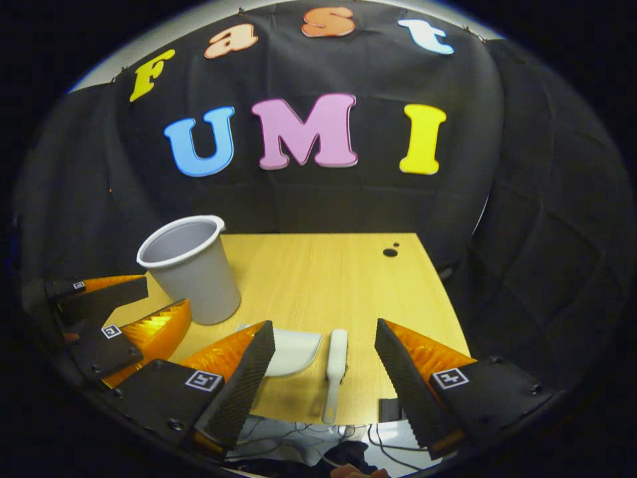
Give me the depth of the spot at pixel (x=316, y=97).
1) 868 mm
2) 444 mm
3) 116 mm
4) 227 mm
Answer: 2
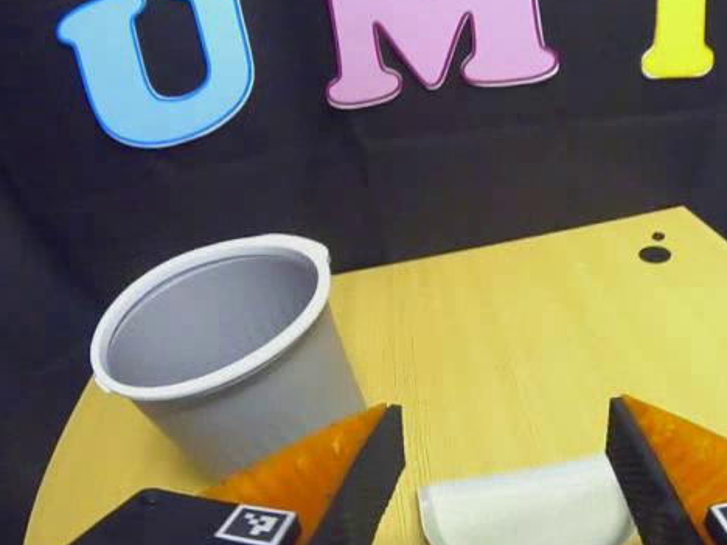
Give me the depth of the spot at pixel (x=285, y=483).
1) 60 mm
2) 107 mm
Answer: 2
